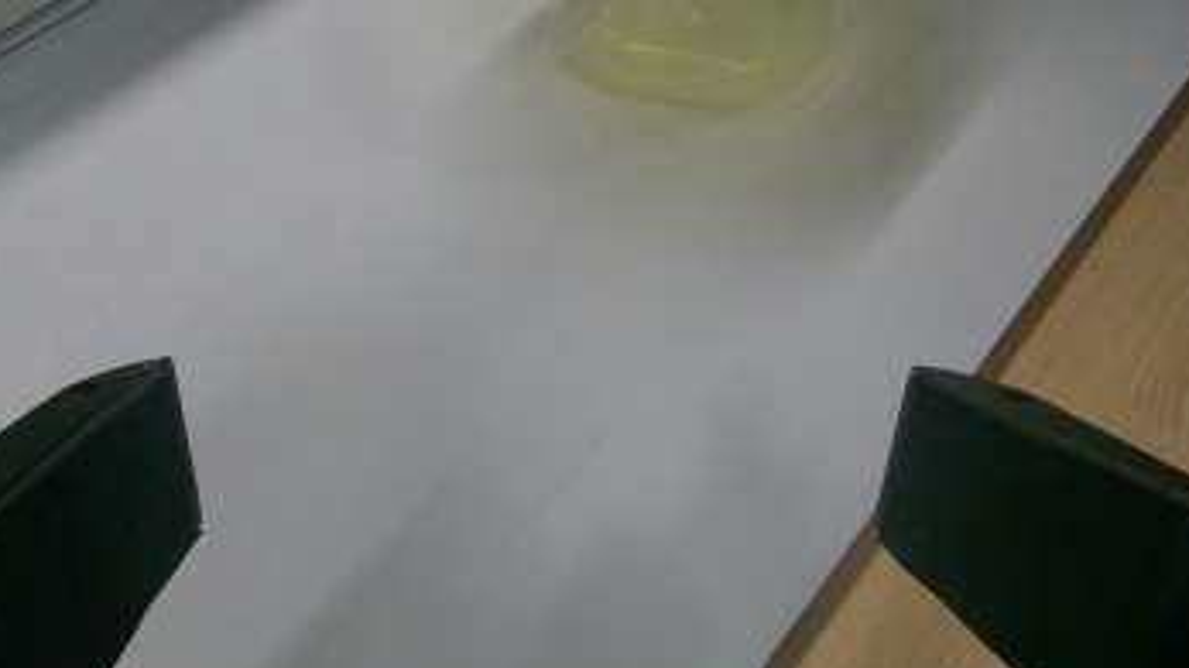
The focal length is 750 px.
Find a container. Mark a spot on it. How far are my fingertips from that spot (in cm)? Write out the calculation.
Where the fingertips would meet: at (553, 424), depth ≈ 11.2 cm
Container: at (717, 53), depth ≈ 19.3 cm
Forward = object depth − fingertip depth = 19.3 − 11.2 = 8.1 cm
Right of the fingertips ≈ 5.0 cm
Down from the fingertips ≈ -9.6 cm
Distance = √(forward² + right² + down²) = √(8.1² + 5.0² + (-9.6)²) = 13.5 cm
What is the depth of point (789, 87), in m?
0.18
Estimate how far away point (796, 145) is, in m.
0.17
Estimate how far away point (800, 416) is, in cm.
14.1
